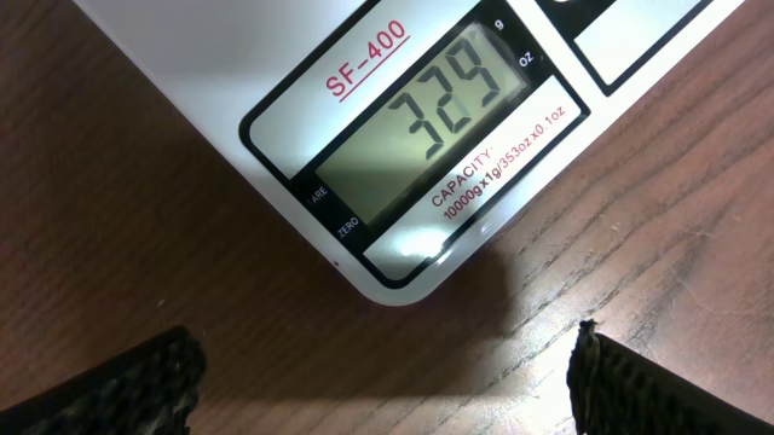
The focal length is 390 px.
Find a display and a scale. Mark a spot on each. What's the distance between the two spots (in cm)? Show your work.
Display: at (468, 82), depth ≈ 9.5 cm
Scale: at (399, 112), depth ≈ 9.4 cm
Gap across the image ≈ 1.8 cm
Depth gap = 9.5 - 9.4 = 0.1 cm
Distance = sqrt(gap across the image^2 + depth gap^2) = sqrt(1.8^2 + 0.1^2) = 1.8 cm
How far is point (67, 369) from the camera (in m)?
0.115
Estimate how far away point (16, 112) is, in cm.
11.0
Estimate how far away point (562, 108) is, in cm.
9.8
